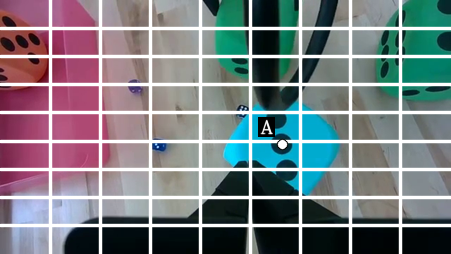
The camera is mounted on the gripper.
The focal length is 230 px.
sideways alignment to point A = 3.5 centimetres right.
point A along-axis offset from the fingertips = 7.4 centimetres.
